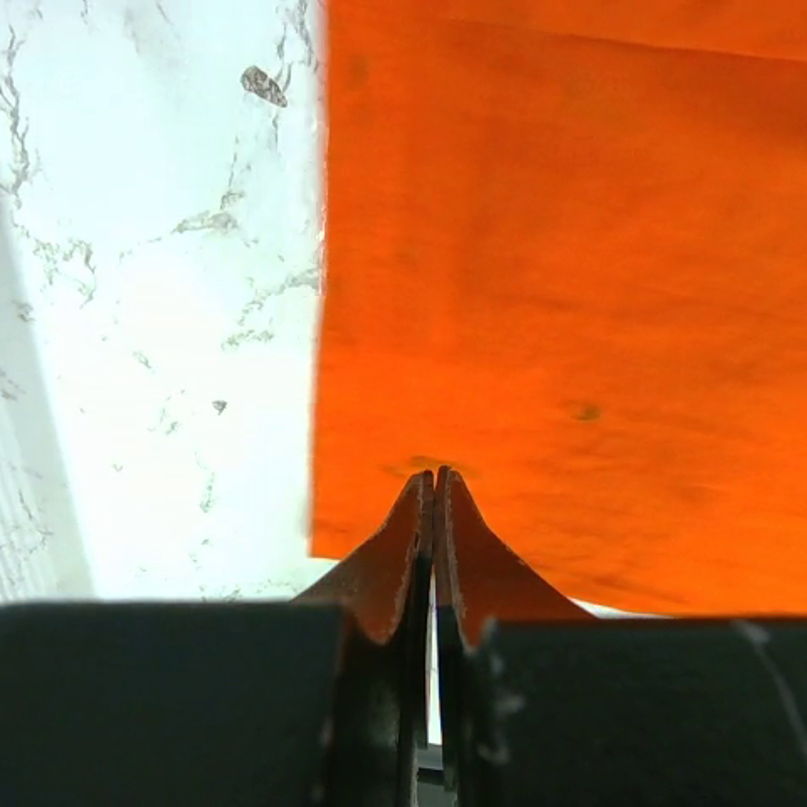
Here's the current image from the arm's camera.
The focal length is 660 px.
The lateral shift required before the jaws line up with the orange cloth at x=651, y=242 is 2.0 in to the right.
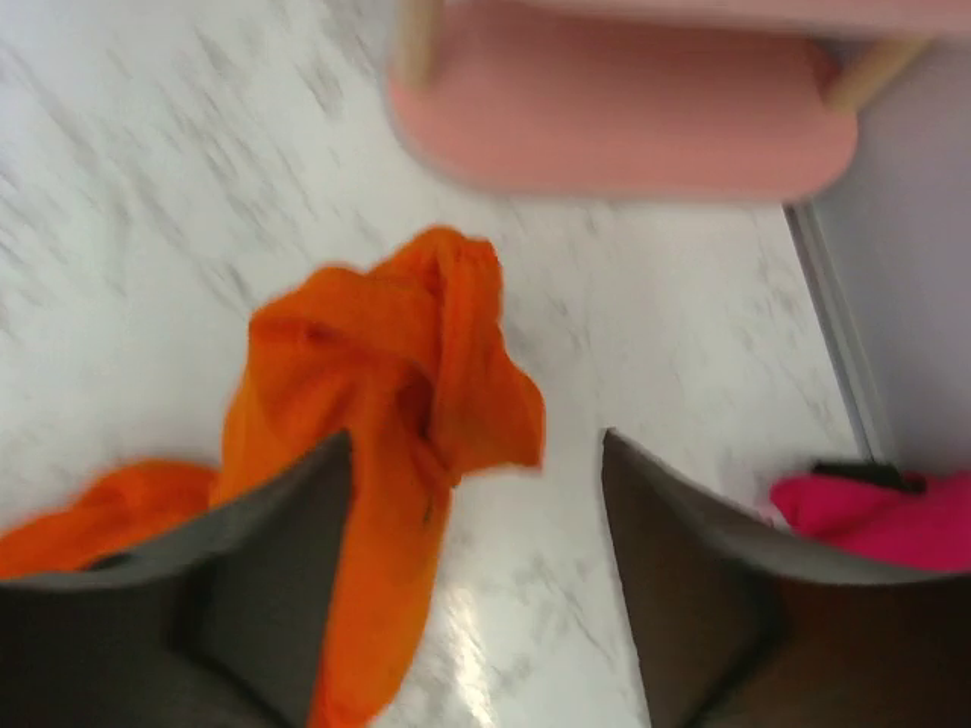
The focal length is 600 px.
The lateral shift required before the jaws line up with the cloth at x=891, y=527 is 9.5 in to the right.
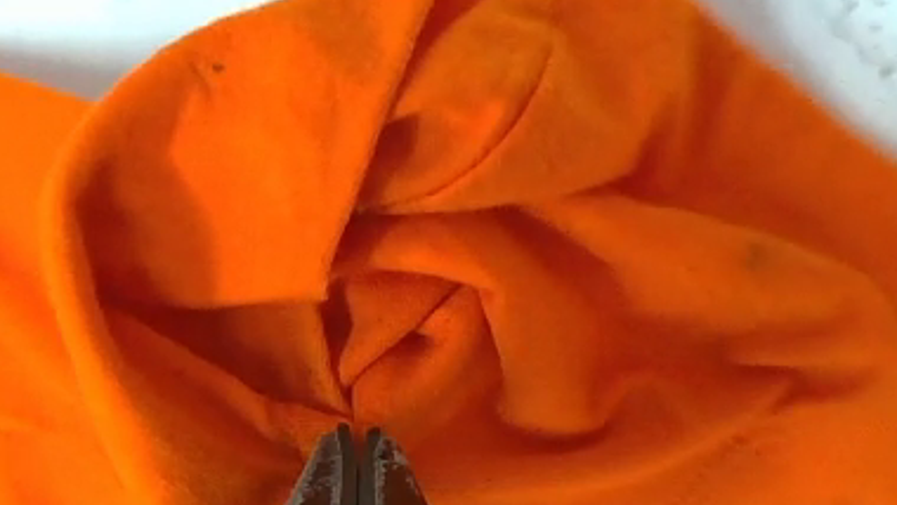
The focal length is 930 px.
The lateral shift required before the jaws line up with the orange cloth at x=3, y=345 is 4.2 in to the left.
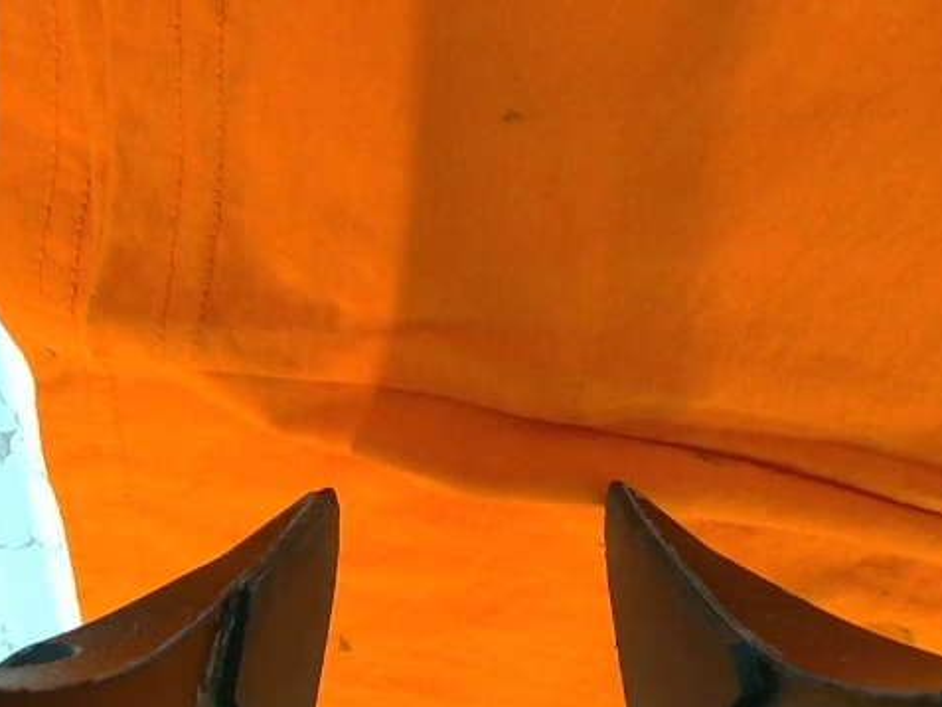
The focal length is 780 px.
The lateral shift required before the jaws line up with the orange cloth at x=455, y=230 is 0.1 in to the left.
